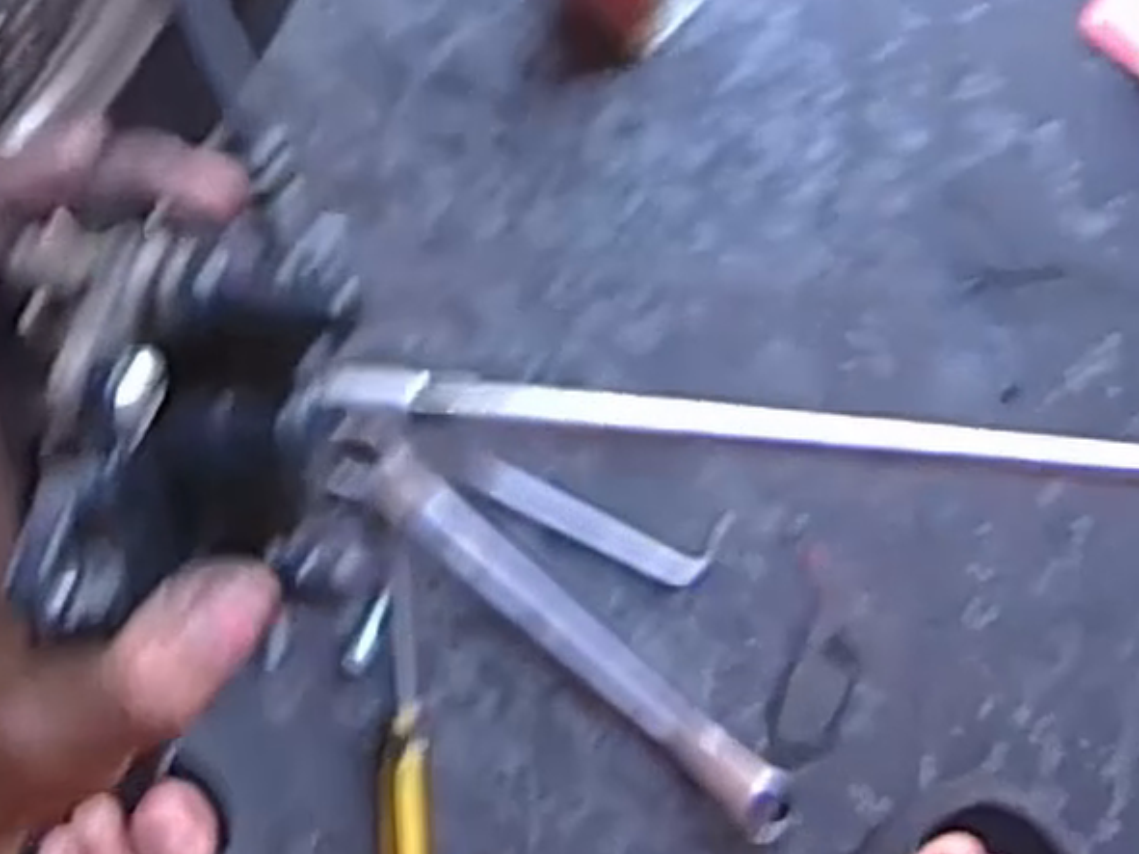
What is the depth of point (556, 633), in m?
0.634
